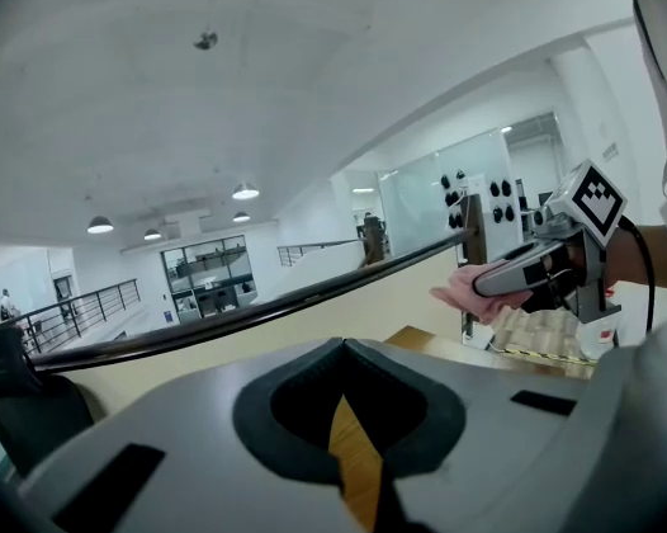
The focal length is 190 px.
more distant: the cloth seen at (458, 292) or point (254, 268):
point (254, 268)
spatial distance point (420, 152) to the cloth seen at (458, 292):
408 centimetres
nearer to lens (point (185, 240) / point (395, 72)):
point (395, 72)
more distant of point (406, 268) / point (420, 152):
point (420, 152)
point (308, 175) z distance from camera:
330 centimetres
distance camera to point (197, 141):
265 centimetres
